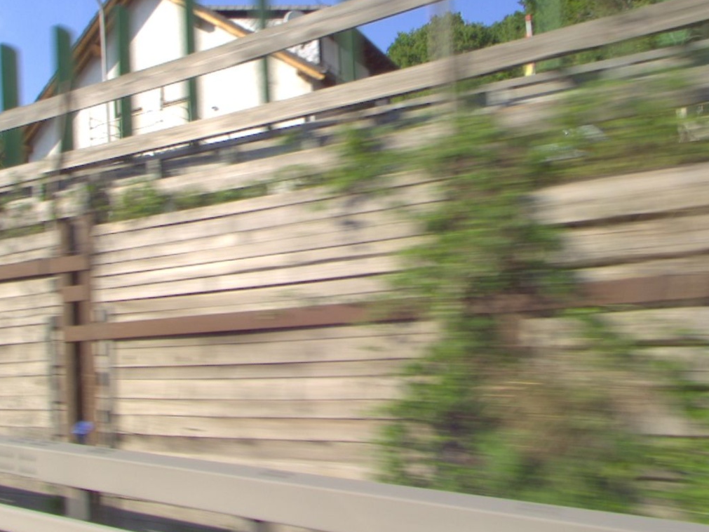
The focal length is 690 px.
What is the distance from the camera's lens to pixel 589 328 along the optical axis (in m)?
3.05

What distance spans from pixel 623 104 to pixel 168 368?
9.49 feet

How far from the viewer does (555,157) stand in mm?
3211

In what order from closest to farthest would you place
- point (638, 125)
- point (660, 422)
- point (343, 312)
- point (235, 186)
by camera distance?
1. point (660, 422)
2. point (638, 125)
3. point (343, 312)
4. point (235, 186)

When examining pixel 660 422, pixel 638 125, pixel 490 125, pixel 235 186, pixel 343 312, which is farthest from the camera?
pixel 235 186

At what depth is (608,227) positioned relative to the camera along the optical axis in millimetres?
3141

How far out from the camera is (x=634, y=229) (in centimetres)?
299

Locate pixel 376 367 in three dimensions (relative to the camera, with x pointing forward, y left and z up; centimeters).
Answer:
(353, -12, -50)

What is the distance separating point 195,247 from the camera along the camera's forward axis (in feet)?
13.6

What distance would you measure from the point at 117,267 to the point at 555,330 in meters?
2.85

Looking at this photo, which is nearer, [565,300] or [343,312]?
[565,300]

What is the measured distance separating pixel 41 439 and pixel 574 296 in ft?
12.4

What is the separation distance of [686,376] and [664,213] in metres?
0.66

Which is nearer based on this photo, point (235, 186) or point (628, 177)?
point (628, 177)

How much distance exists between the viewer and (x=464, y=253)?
328cm

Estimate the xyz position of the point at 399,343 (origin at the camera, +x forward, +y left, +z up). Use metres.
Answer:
(3.47, -0.22, -0.38)

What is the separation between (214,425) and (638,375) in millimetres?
2332

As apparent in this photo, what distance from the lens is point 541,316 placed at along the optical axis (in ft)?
10.3

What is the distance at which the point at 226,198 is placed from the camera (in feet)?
14.4

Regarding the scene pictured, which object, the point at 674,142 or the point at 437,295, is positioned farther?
the point at 437,295

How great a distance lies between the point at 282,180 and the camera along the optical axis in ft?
13.0

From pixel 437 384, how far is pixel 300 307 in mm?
872

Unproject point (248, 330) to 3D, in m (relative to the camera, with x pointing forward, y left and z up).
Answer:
(3.85, 0.60, -0.35)
